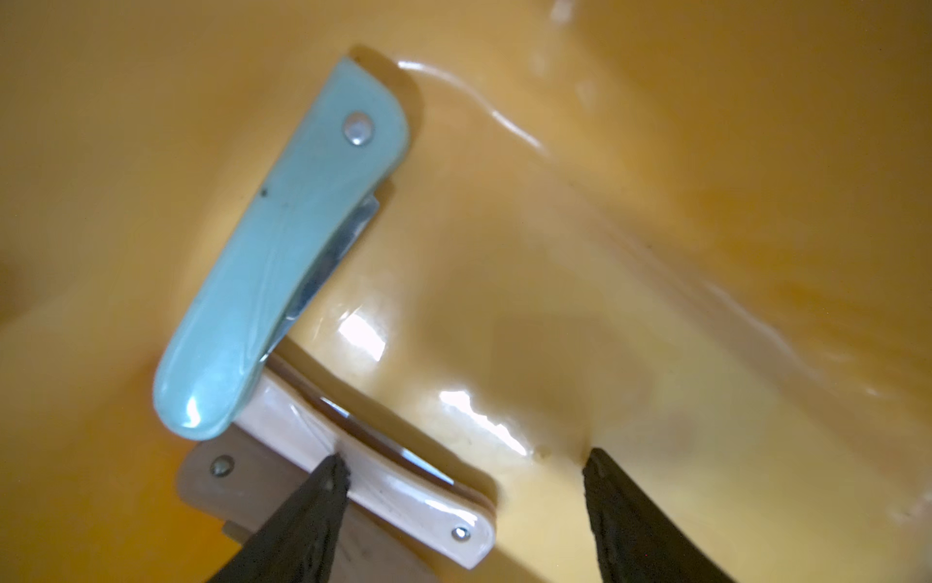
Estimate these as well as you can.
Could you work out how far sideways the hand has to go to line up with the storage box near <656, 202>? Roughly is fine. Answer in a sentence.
Relative to the jaws, the side-to-side position of the storage box near <656, 202> is 5 cm right.
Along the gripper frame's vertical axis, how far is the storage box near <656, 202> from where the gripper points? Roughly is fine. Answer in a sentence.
For the arm to point straight at the storage box near <656, 202>, its up/down shift in the gripper frame is 7 cm up.
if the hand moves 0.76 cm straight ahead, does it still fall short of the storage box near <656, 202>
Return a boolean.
True
